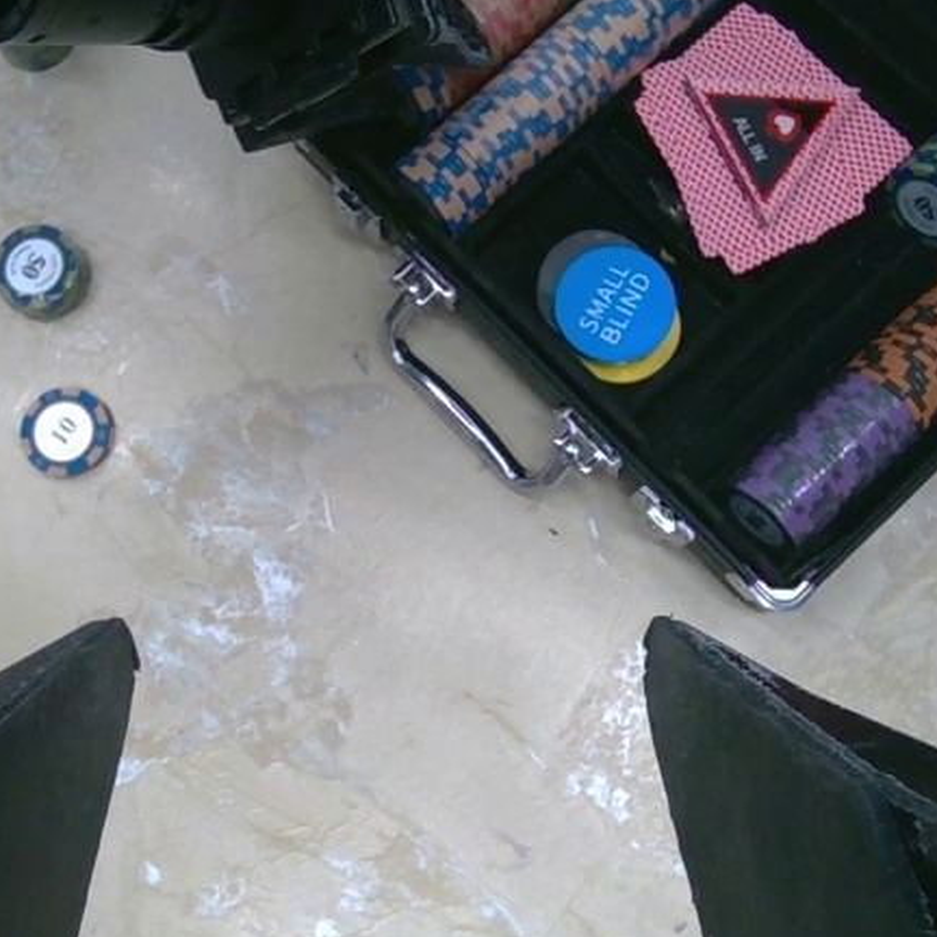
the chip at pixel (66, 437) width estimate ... 0.04 m
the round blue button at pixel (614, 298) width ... 0.05 m
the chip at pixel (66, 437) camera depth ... 0.41 m
